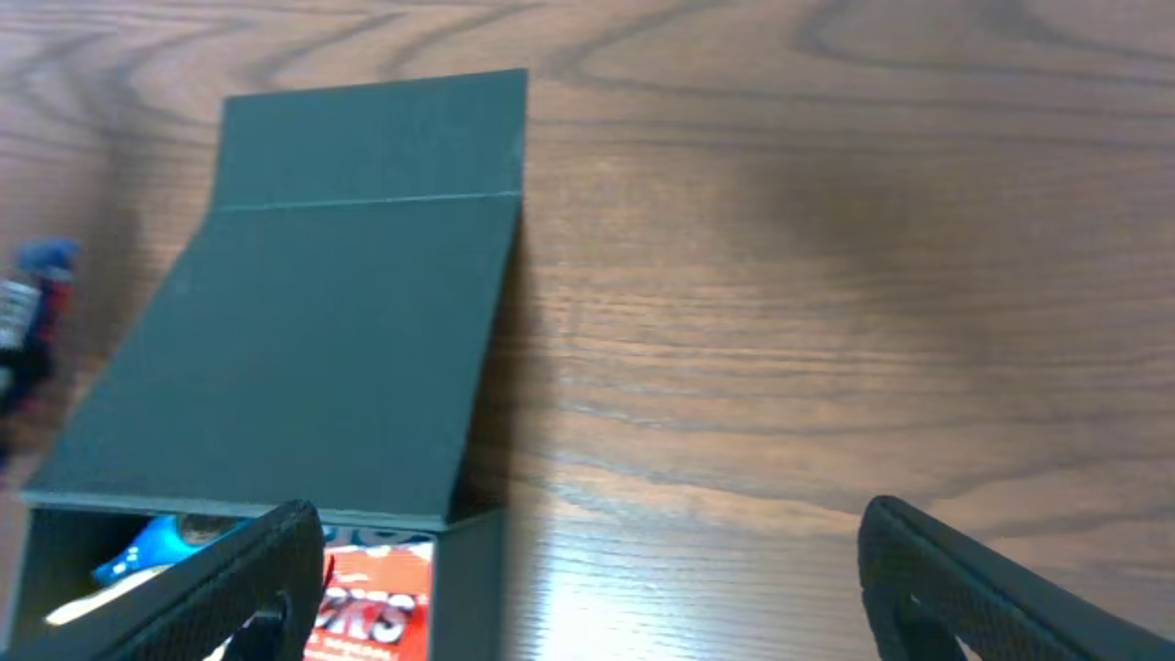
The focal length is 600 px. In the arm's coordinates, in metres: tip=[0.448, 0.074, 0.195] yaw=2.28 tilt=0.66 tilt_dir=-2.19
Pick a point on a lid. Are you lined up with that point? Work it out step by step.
Lid: at (283, 392)
Going straight down, the gripper lands at: (659, 484)
Error right in the image ~ -0.165 m
Error up in the image ~ 0.041 m
Image right, in the arm's axes = (cos(yaw), sin(yaw)) = (cos(2.28), sin(2.28)) = (-0.651, 0.759)
Image up, in the arm's axes = (-sin(yaw), cos(yaw)) = (-0.759, -0.651)
Move = error right * image right + error up * image up = -0.165 * (-0.651, 0.759) + 0.041 * (-0.759, -0.651) = (0.076, -0.152) m
Target = tip + move = (0.448, 0.074) + (0.076, -0.152) = (0.524, -0.078) m
Length of the move = sqrt(0.076**2 + (-0.152)**2) = 0.170 m
Lined up (within 0.02 m)? 0.170 >= 0.02, so no
